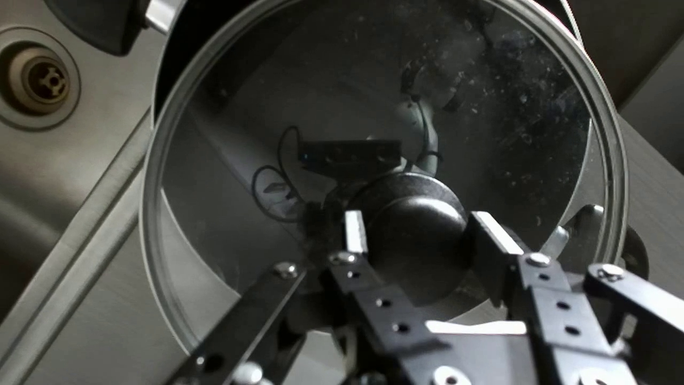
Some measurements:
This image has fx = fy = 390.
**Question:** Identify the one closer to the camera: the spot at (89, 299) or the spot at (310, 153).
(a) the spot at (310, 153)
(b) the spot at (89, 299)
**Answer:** (a)

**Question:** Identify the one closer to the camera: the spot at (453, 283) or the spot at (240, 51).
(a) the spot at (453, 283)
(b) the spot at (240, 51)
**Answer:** (a)

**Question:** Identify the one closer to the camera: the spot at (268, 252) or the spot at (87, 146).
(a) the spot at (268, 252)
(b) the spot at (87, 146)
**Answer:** (a)

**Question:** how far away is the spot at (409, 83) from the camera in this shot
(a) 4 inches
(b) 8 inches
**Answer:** (b)

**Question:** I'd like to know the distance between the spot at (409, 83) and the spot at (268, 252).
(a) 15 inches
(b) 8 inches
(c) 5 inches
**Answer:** (c)

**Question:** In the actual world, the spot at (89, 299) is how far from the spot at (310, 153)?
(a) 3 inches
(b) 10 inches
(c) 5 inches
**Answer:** (b)

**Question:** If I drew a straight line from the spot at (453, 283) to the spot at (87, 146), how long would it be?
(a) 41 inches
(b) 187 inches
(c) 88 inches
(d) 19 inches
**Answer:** (d)

